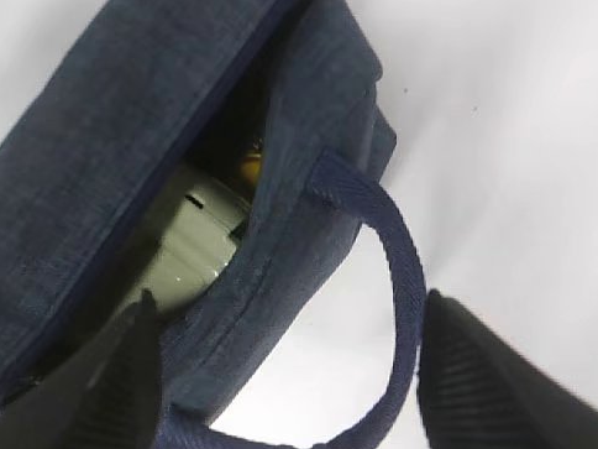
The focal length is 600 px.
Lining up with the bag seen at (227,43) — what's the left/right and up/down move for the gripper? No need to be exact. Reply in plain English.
The lateral and vertical move bringing the gripper in line with the bag seen at (227,43) is 0.02 m to the left and 0.04 m up.
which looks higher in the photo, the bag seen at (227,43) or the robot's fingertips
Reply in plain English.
In the photo, the bag seen at (227,43) appears higher than the robot's fingertips.
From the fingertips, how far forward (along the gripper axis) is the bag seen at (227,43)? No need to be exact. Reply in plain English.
Only counting the approach direction, the bag seen at (227,43) is forward of the fingertip plane by 0.14 m.
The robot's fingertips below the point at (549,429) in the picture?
No.
